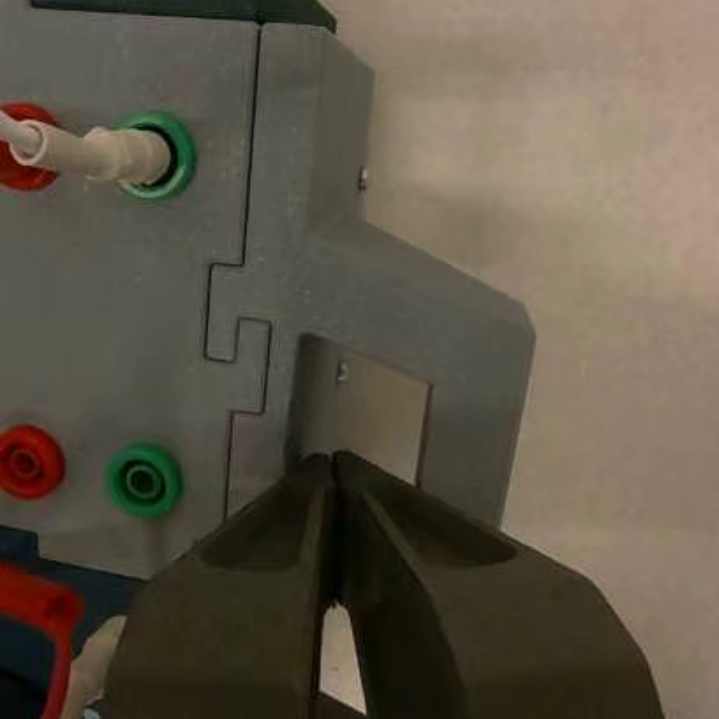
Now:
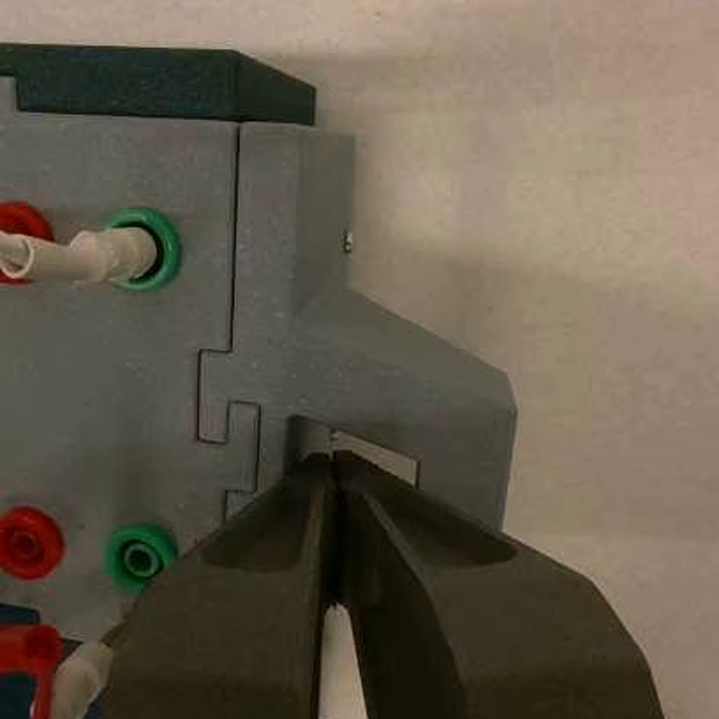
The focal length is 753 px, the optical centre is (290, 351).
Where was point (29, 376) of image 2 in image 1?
[34, 288]
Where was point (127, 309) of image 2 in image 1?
[137, 217]
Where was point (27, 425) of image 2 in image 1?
[30, 340]
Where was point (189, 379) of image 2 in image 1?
[198, 294]
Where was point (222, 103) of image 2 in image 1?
[243, 2]
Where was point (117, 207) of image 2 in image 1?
[130, 110]
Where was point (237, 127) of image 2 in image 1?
[257, 29]
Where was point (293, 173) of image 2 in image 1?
[314, 78]
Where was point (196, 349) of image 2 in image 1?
[207, 262]
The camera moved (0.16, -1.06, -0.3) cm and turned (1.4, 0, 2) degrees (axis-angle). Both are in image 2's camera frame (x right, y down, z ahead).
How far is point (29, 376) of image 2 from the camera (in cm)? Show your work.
Same point in image 1: (34, 288)
Lens distortion: small
With the camera's turn undone = (34, 288) rotated by (-1.4, 0, -2) degrees = (33, 315)
Shift in y = 315 - 376 = -61 px
Pixels from centre = 315 - 351 = -36 px
Depth = (focal length * move down - pixels from centre * move ahead) / shift = (753 * (-1.06) - (-36) * (-0.3)) / (-61) = (-798.18 - 10.8) / (-61) = -808.98 / (-61) = 13.3 cm
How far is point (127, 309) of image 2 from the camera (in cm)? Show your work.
Same point in image 1: (137, 217)
Lens distortion: small
With the camera's turn undone = (137, 217) rotated by (-1.4, 0, -2) degrees = (133, 241)
Shift in y = 241 - 309 = -68 px
Pixels from centre = 241 - 351 = -110 px
Depth = (focal length * move down - pixels from centre * move ahead) / shift = (753 * (-1.06) - (-110) * (-0.3)) / (-68) = (-798.18 - 33) / (-68) = -831.18 / (-68) = 12.2 cm
